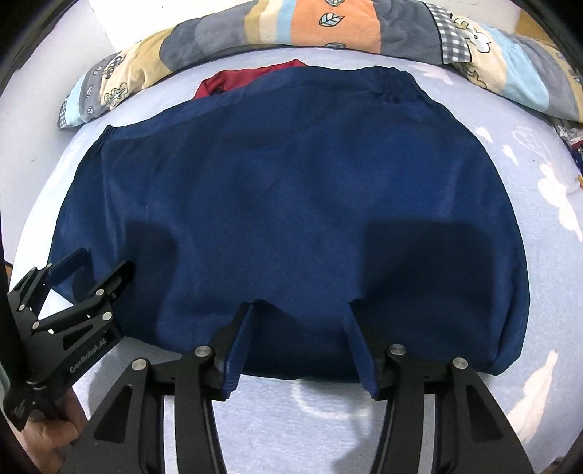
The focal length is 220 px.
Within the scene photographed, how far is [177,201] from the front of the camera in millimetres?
152

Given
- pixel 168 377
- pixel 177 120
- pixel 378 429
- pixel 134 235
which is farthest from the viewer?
pixel 177 120

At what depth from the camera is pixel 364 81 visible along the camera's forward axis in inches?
7.84

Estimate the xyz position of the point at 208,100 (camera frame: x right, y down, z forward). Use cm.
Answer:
(-12.4, -21.3, 25.3)

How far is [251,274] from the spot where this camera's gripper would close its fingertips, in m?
0.035

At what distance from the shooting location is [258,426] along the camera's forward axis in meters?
0.124

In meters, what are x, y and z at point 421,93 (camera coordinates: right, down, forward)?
(0.155, -0.192, 0.193)

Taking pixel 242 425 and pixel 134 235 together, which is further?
pixel 134 235

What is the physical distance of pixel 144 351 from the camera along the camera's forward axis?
0.139m

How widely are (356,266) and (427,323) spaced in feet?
0.185

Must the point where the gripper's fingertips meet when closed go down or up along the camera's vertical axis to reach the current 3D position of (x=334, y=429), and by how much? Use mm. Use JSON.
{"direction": "down", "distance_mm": 83}

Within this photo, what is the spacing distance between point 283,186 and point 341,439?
176 millimetres

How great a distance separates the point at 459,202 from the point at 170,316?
0.217 meters

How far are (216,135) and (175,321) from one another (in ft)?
0.526

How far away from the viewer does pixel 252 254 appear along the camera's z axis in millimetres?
134

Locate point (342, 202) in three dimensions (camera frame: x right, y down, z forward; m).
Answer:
(0.029, -0.030, 0.135)

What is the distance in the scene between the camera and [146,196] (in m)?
0.164

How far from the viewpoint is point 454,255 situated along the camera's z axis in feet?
0.384

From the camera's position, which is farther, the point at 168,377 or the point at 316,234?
the point at 316,234

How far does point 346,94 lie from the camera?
0.619 ft

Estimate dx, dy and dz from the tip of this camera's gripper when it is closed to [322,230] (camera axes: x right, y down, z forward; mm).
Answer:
(15, -48, 2)

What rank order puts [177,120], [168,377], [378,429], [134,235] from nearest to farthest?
[168,377]
[378,429]
[134,235]
[177,120]

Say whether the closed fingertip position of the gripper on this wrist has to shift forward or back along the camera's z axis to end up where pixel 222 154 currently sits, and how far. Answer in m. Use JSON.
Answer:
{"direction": "forward", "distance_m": 0.032}

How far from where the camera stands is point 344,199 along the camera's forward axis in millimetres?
135

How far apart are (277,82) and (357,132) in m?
0.136

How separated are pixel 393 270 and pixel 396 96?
21.0 cm
